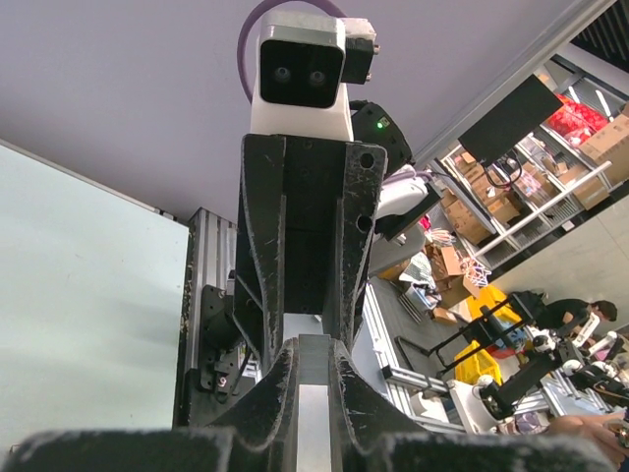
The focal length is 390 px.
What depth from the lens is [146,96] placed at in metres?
0.58

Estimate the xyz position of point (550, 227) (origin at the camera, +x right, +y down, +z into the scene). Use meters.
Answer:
(1.656, -0.081, 2.706)

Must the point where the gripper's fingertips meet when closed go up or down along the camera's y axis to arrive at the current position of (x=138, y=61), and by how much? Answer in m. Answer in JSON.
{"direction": "up", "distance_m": 0.274}

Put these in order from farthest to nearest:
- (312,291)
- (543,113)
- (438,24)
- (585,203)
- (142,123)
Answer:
(585,203), (543,113), (142,123), (438,24), (312,291)

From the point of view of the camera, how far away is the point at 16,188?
1.670ft

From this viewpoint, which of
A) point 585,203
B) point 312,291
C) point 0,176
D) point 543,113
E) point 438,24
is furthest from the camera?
point 585,203

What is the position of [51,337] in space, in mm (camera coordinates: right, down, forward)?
(-312, 115, 445)

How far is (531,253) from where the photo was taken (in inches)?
109.97

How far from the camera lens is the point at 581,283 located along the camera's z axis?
262.3 centimetres

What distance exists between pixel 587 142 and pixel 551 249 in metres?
0.75

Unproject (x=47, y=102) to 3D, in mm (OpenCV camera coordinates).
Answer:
(-413, -208, 581)

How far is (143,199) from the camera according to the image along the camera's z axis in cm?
72.3

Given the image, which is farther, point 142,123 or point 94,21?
point 142,123

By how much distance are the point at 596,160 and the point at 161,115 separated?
2847mm

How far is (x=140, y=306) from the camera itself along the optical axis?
1.774ft

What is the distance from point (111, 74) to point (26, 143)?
207 mm

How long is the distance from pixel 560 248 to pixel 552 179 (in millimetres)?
485

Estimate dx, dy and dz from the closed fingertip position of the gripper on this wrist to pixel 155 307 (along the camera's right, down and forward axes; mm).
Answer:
(-234, 82, 407)

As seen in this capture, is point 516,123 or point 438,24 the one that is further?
point 516,123

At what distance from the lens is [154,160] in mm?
667

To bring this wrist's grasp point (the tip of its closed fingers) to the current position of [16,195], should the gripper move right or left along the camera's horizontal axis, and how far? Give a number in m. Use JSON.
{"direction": "left", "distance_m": 0.398}

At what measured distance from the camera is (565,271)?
2674mm

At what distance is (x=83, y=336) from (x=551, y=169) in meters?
3.00

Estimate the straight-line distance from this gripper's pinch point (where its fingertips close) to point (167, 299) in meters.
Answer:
0.49

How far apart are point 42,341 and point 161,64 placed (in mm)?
400

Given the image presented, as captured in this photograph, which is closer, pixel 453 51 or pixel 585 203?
pixel 453 51

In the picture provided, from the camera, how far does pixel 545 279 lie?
9.094ft
